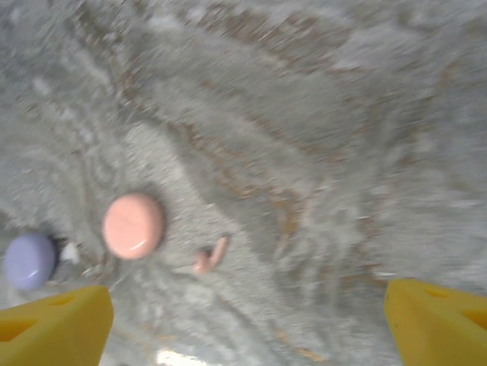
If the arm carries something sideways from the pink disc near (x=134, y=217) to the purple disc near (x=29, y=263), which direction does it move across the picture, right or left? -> Left.
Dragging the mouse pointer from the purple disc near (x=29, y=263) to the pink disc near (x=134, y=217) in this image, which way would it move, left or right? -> Right.
